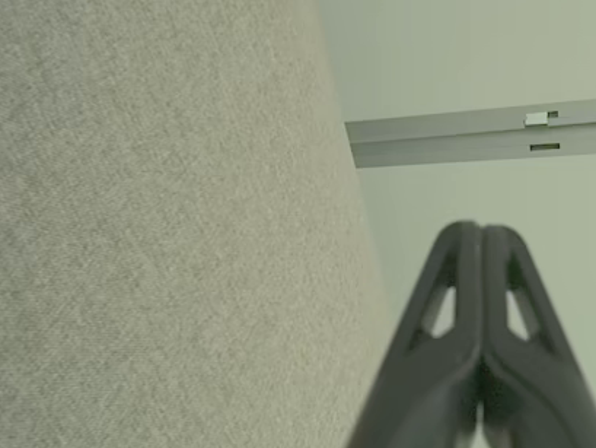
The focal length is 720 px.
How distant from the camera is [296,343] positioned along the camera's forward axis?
34.1cm

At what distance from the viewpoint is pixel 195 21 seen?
27.7 cm

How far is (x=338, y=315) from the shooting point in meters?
0.397

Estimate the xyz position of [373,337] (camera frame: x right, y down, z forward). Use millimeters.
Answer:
(49, 72, 459)

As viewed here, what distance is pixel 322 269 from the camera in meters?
0.382

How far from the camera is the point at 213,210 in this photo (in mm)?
280

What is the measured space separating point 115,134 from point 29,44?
0.038 m

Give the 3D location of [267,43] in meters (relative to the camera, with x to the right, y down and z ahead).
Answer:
(-0.013, -0.084, 0.340)

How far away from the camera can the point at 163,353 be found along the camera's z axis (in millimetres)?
246

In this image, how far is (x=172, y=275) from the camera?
0.252 m

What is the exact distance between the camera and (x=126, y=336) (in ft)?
0.751

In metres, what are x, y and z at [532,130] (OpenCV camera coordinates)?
(0.258, -0.105, 0.757)

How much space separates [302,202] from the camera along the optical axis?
362 mm
